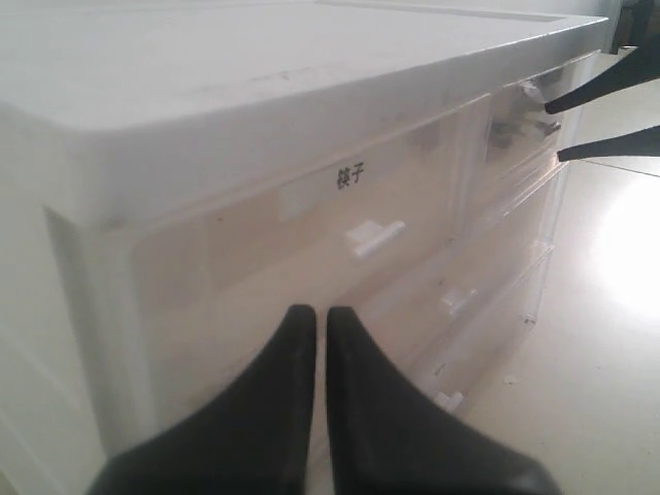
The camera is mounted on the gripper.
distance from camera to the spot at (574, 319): 43.0 cm
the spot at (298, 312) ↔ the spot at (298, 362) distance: 2.3 cm
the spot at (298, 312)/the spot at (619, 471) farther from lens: The spot at (619, 471)
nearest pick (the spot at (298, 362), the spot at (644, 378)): The spot at (298, 362)
